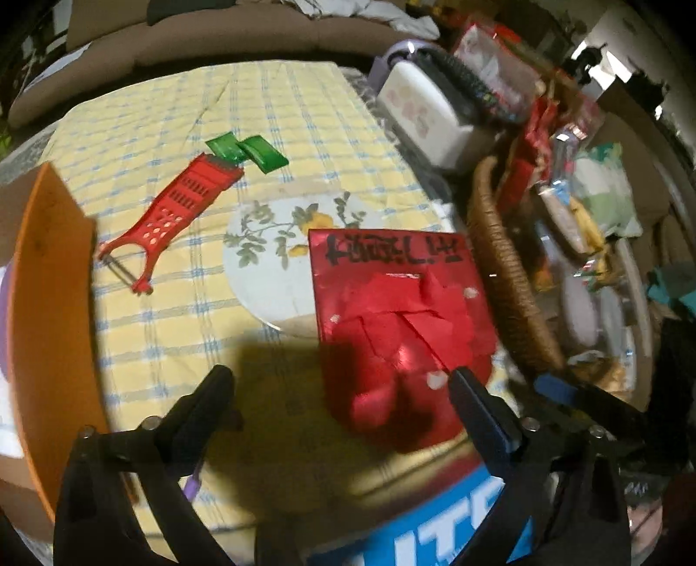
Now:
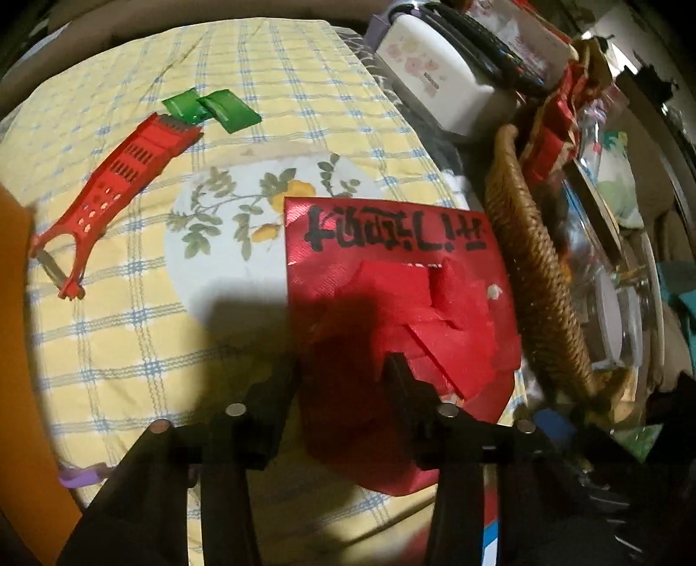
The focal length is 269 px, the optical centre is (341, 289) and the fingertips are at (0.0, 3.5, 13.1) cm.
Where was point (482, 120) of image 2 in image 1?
[464, 155]
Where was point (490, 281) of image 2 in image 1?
[466, 285]
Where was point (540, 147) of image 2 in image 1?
[513, 174]
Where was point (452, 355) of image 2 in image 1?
[438, 340]
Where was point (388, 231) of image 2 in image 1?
[385, 251]
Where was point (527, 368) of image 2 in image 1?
[507, 356]
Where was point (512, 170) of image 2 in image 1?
[483, 197]
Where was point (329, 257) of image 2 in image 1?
[343, 269]
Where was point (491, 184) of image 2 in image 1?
[471, 209]
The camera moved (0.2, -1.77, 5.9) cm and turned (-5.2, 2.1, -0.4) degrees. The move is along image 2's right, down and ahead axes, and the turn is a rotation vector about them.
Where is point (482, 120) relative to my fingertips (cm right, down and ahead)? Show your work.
In image 1: (464, 155)
Lens distortion: too large to triangulate
Estimated depth ≈ 18.1 cm
Right of the camera ≈ 12.6 cm
Down from the camera ≈ -15.1 cm
Offset = (right, down, depth) − fingertips = (12.6, -15.1, 18.1) − (0.0, 3.5, 13.1) = (12.6, -18.6, 5.0) cm
Is that point where the fingertips would close? no
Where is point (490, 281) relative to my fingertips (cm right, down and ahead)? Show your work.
In image 1: (466, 285)
Lens distortion: too large to triangulate
Estimated depth ≈ 15.1 cm
Right of the camera ≈ 9.4 cm
Down from the camera ≈ -0.5 cm
Offset = (right, down, depth) − fingertips = (9.4, -0.5, 15.1) − (0.0, 3.5, 13.1) = (9.4, -4.0, 2.0) cm
Is that point where the fingertips would close? no
